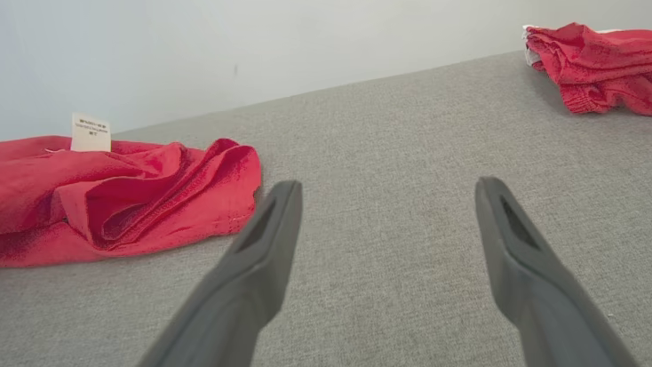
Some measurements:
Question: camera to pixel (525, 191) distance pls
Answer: 25.4 cm

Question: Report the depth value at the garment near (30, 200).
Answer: 30.0 cm

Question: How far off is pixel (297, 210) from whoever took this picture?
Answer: 10.8 cm

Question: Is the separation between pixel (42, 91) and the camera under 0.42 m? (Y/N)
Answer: N

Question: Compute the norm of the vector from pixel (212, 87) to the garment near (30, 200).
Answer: 39.3 cm

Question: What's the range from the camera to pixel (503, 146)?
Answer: 29.9 cm

